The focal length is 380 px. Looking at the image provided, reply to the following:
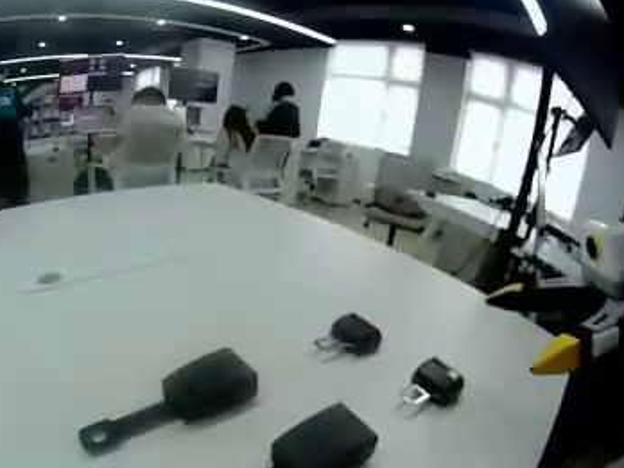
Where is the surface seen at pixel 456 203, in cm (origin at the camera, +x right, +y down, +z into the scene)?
(86.5, -22.2, 218.0)

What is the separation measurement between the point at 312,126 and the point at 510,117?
2660 mm

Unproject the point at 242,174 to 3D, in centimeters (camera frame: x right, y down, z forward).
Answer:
(-52.8, -48.3, 298.8)

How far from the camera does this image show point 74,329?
1.131 ft

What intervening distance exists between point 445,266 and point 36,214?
2.15 metres

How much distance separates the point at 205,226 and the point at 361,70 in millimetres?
4634

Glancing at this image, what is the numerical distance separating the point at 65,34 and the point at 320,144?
3.71 metres

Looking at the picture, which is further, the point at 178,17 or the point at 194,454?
the point at 178,17

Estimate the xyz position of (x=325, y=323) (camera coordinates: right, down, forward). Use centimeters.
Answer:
(1.8, 11.0, 46.2)

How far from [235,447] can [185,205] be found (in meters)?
0.76

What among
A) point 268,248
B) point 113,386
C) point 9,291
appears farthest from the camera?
point 268,248

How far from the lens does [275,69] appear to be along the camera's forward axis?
5547 mm

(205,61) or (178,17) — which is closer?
(178,17)

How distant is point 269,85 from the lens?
18.538ft

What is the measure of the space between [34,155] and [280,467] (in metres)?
2.79

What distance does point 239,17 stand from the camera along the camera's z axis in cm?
450.9

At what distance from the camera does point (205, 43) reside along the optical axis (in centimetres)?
496.0

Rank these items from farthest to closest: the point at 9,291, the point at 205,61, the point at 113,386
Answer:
1. the point at 205,61
2. the point at 9,291
3. the point at 113,386

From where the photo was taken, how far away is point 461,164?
4.05m

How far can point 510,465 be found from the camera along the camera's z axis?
27.9cm

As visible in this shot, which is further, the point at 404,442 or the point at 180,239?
the point at 180,239

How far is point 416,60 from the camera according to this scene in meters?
4.23

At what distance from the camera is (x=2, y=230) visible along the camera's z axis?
61.2cm
